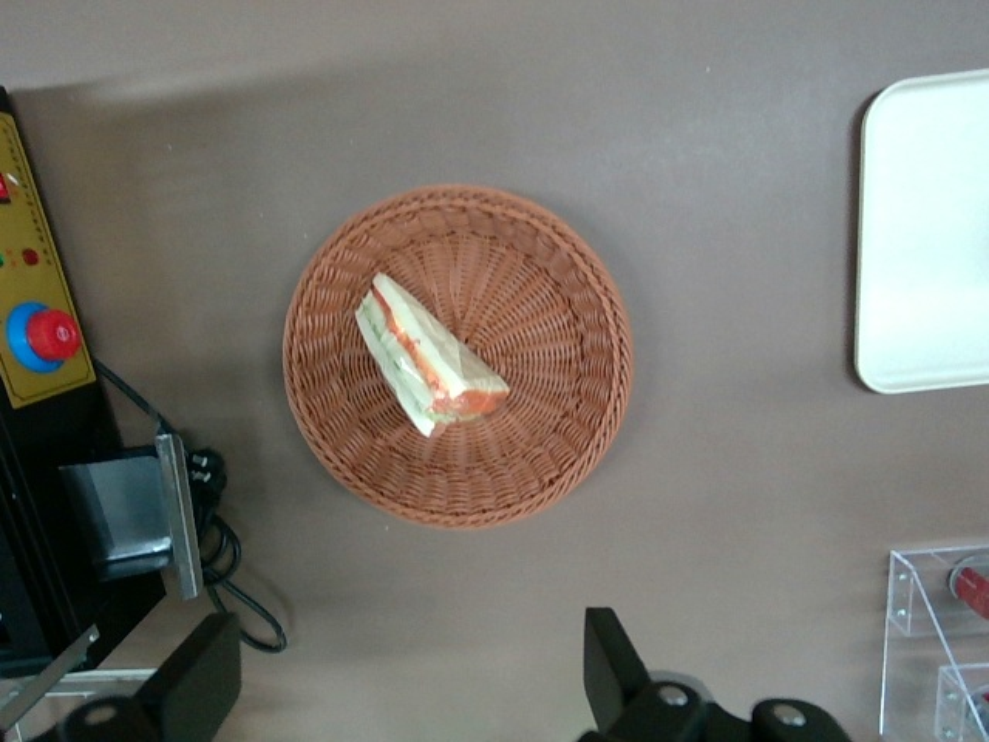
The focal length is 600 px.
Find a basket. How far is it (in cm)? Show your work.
Position in the image: (557, 449)
Endpoints: (283, 357), (632, 357)
Apparent size = 632 - 283 = 349 px
Actual size ≈ 29.1 cm
Distance = focal length * actual size / apparent size = 600 * 29.1 / 349 = 50.0 cm
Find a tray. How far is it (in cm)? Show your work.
Position in the image: (927, 232)
Endpoints: (921, 78), (921, 390)
Apparent size = 390 - 78 = 312 px
Actual size ≈ 26.8 cm
Distance = focal length * actual size / apparent size = 600 * 26.8 / 312 = 51.5 cm
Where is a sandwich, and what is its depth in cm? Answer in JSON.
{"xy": [425, 360], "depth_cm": 44.9}
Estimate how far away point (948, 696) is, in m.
0.627
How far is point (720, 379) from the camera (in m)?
0.556
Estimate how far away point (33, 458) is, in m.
0.475
